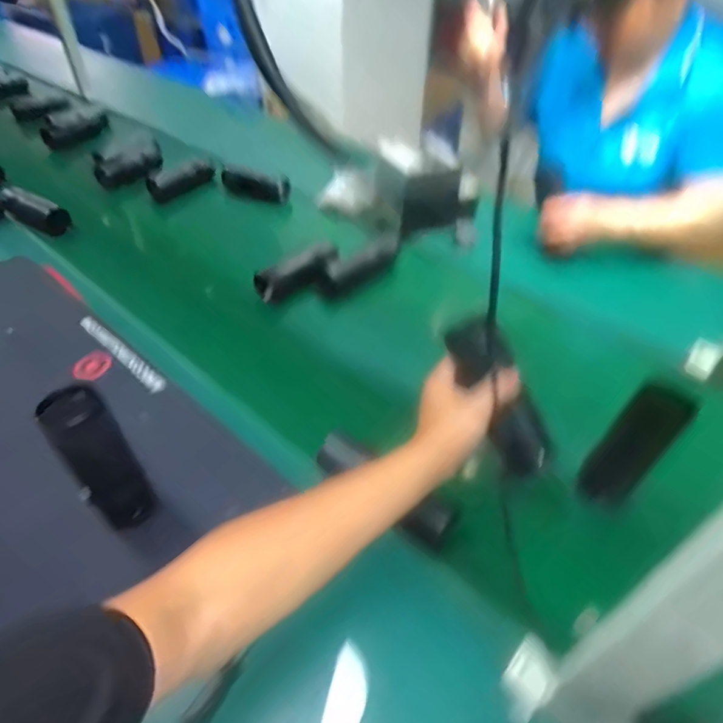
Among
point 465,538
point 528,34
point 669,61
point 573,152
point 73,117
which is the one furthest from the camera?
point 73,117

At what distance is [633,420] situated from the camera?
50.1cm

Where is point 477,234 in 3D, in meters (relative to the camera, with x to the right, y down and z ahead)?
(0.249, -0.273, 1.023)

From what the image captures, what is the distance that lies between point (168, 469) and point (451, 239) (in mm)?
705

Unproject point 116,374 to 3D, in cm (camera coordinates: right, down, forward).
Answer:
(-34.3, 1.8, 66.7)

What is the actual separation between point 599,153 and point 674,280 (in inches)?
12.20

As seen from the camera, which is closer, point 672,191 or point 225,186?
point 672,191

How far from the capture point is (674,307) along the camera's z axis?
1.009 metres

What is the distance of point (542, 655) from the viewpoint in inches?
16.75

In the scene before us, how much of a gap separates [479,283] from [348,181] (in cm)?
41.5

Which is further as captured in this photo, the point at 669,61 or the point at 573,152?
the point at 573,152

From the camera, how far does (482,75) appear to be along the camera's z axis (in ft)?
3.316

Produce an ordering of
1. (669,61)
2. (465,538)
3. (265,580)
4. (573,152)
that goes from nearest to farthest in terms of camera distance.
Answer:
(265,580)
(465,538)
(669,61)
(573,152)

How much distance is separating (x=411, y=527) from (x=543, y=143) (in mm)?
981

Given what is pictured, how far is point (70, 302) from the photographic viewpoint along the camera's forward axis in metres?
0.855

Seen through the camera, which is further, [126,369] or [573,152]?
[573,152]

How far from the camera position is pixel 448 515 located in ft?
1.597

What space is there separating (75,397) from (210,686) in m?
0.278

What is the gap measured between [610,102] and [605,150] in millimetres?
98

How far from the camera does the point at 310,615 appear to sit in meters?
0.484

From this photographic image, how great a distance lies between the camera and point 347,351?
0.937 m

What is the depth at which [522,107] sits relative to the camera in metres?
1.184

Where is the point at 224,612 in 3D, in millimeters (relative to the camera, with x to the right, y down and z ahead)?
(-91, 167, 316)
